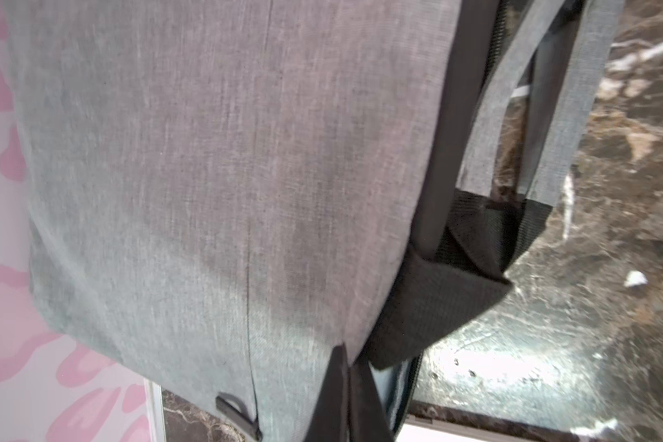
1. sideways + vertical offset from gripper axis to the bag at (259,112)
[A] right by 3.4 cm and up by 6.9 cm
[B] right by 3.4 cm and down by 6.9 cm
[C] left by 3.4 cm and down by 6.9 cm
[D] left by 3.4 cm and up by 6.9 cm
D
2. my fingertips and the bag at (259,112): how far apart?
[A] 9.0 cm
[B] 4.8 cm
A
